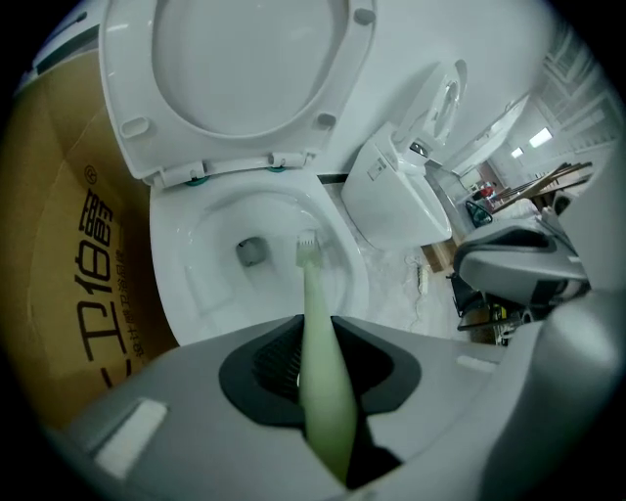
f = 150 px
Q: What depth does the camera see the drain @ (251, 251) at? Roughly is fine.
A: The depth of the drain @ (251, 251) is 17in.
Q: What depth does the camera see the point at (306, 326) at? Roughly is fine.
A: The depth of the point at (306, 326) is 4in.
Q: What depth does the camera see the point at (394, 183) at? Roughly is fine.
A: The depth of the point at (394, 183) is 22in.
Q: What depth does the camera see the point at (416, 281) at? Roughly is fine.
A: The depth of the point at (416, 281) is 36in.
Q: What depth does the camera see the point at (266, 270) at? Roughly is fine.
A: The depth of the point at (266, 270) is 16in.
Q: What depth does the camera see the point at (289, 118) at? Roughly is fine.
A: The depth of the point at (289, 118) is 8in.
